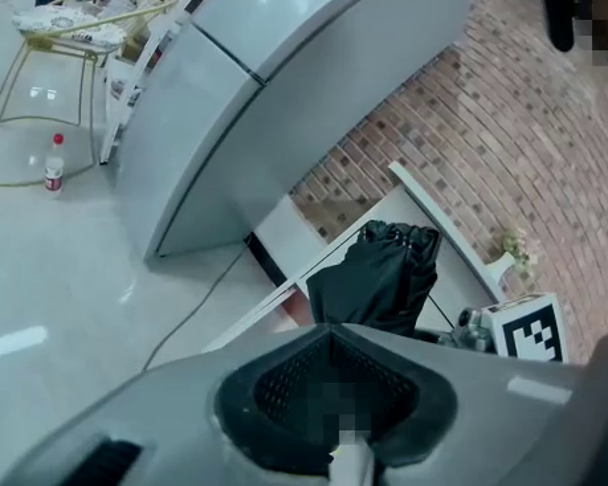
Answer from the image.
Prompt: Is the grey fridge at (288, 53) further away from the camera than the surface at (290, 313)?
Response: No.

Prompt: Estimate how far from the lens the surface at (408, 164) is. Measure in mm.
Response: 744 mm.

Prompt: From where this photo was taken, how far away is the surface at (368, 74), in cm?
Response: 48.9 cm.

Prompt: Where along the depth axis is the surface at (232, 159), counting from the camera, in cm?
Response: 50.6 cm.

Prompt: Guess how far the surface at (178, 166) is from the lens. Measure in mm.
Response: 429 mm.

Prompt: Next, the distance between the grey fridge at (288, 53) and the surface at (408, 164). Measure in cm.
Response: 65.9 cm.

